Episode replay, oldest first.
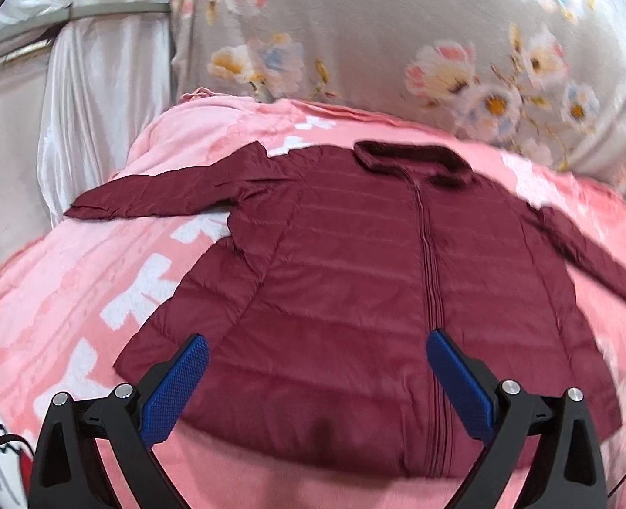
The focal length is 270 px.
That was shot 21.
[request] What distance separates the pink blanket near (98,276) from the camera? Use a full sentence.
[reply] The estimated depth of the pink blanket near (98,276) from the camera is 10.7 inches.
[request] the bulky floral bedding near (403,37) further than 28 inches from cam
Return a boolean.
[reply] false
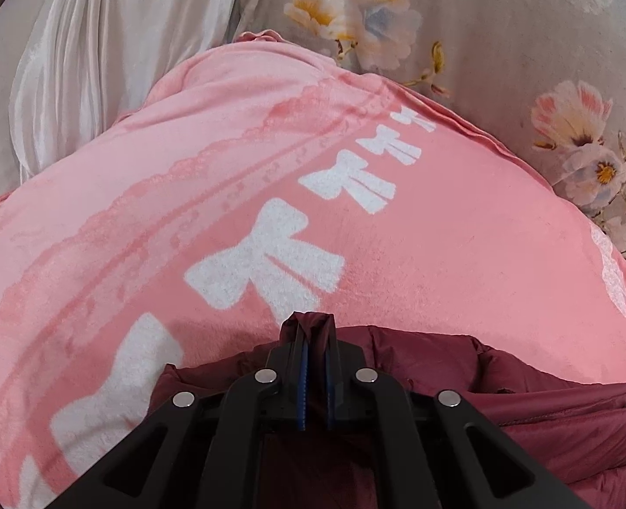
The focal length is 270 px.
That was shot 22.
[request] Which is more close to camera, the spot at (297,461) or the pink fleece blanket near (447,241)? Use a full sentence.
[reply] In this photo, of the spot at (297,461) and the pink fleece blanket near (447,241), the one closer to the camera is the spot at (297,461).
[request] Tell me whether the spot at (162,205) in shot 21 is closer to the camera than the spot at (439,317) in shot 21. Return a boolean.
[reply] false
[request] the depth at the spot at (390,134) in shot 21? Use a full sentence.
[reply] Seen from the camera, the spot at (390,134) in shot 21 lies at a depth of 23.9 inches.
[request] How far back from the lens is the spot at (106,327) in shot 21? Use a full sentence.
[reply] Looking through the camera, the spot at (106,327) in shot 21 is about 8.6 inches away.
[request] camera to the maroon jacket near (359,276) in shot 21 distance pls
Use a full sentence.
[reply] Relative to the camera, the maroon jacket near (359,276) in shot 21 sits at a depth of 10.3 inches.
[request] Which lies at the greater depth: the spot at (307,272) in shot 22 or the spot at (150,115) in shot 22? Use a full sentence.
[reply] Between the spot at (307,272) in shot 22 and the spot at (150,115) in shot 22, the more distant from the lens is the spot at (150,115) in shot 22.
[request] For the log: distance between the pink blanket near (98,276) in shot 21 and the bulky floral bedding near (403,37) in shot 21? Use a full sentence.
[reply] The straight-line distance between the pink blanket near (98,276) in shot 21 and the bulky floral bedding near (403,37) in shot 21 is 29.3 inches.
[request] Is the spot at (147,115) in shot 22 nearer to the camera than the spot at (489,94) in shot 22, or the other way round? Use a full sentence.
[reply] Comparing the spot at (489,94) in shot 22 and the spot at (147,115) in shot 22, the smaller distance from the camera belongs to the spot at (147,115) in shot 22.
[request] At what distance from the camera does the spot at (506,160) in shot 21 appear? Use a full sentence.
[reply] In camera coordinates, the spot at (506,160) in shot 21 has a depth of 22.3 inches.
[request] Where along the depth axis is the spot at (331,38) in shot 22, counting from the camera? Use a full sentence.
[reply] Looking through the camera, the spot at (331,38) in shot 22 is about 17.5 inches away.
